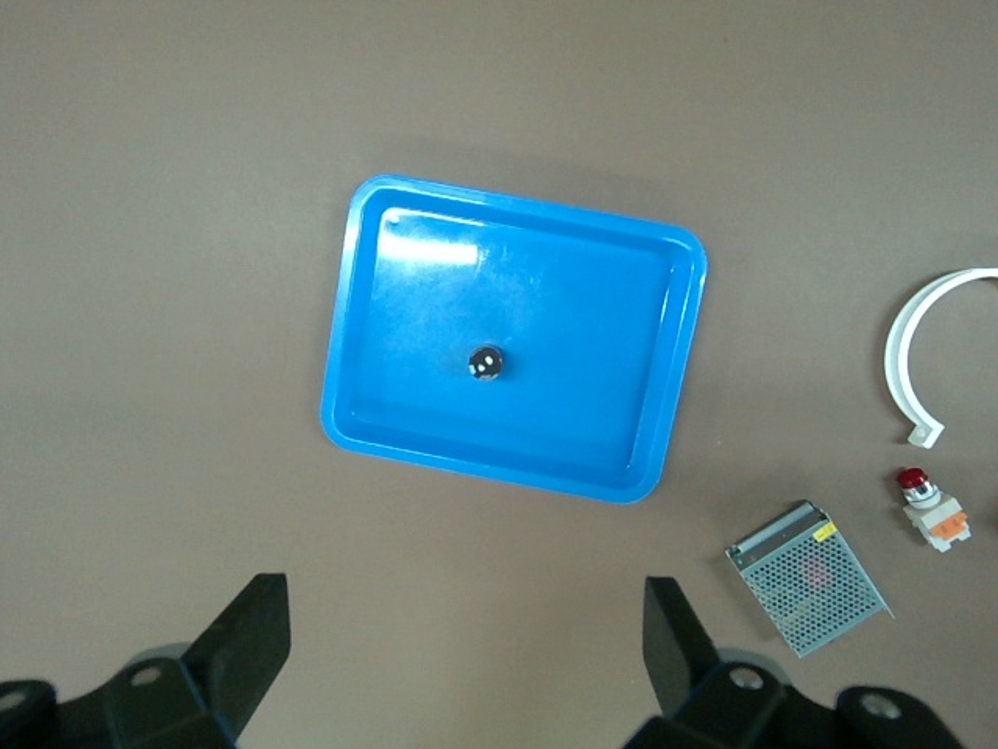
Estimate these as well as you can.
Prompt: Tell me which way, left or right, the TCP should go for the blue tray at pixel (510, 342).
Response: right

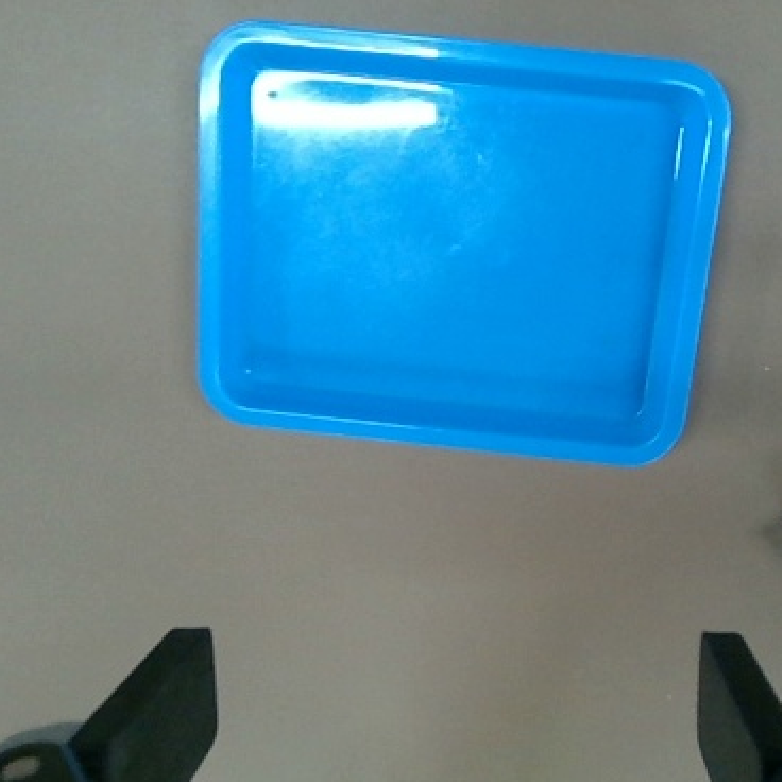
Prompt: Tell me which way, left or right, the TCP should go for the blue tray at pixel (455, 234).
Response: left

